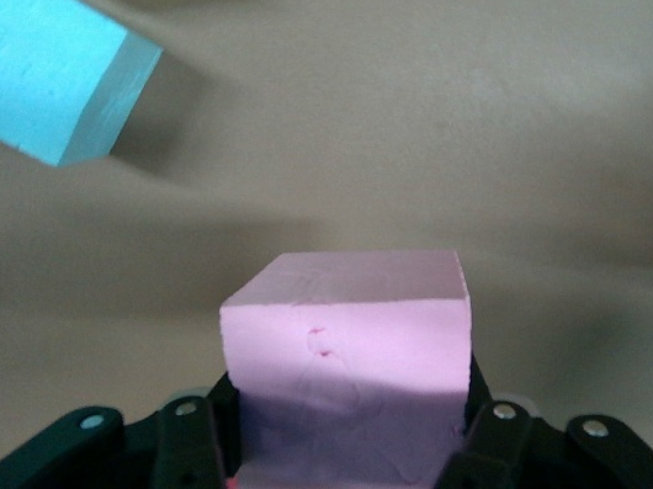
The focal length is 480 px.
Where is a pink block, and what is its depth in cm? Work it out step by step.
Position in the image: (349, 344)
Endpoints: (228, 368), (468, 368)
Size in the image = 468 - 228 = 240 px
True size: about 5.9 cm
Depth = focal length * true size / size in the image = 480 * 5.9 / 240 = 11.8 cm
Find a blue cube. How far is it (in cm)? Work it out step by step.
Position in the image: (72, 70)
Endpoints: (1, 141), (77, 0)
Size in the image = sqrt((77 - 1)^2 + (141 - 0)^2) = 160 px
True size: about 6.2 cm
Depth = focal length * true size / size in the image = 480 * 6.2 / 160 = 18.6 cm
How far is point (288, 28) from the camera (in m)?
0.251
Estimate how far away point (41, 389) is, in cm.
25.7
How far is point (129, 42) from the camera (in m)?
0.192
